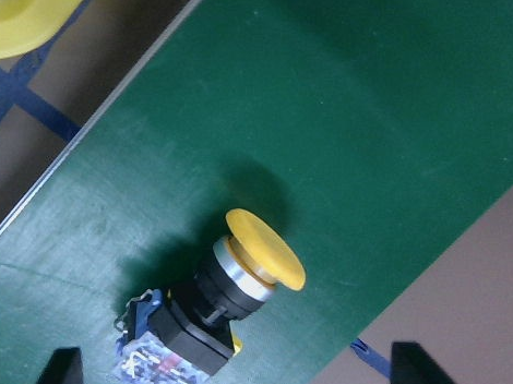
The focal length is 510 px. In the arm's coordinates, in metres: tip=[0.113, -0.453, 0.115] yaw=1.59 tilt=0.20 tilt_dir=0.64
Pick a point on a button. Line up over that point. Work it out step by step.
Button: at (210, 303)
Spot straight below the gripper: (216, 302)
Gap right in the image: about -0.002 m
Gap up in the image: about -0.001 m
Image right, in the arm's axes = (cos(yaw), sin(yaw)) = (cos(1.59), sin(1.59)) = (-0.019, 1.000)
Image up, in the arm's axes = (-sin(yaw), cos(yaw)) = (-1.000, -0.019)
Move = gap right * image right + gap up * image up = -0.002 * (-0.019, 1.000) + (-0.001) * (-1.000, -0.019) = (0.001, -0.002) m
Goal = tip + move = (0.113, -0.453) + (0.001, -0.002) = (0.114, -0.455) m
Distance to move = sqrt(0.001^2 + (-0.002)^2) = 0.002 m
Lined up before the move (within 0.02 m)? 0.002 < 0.02, so yes
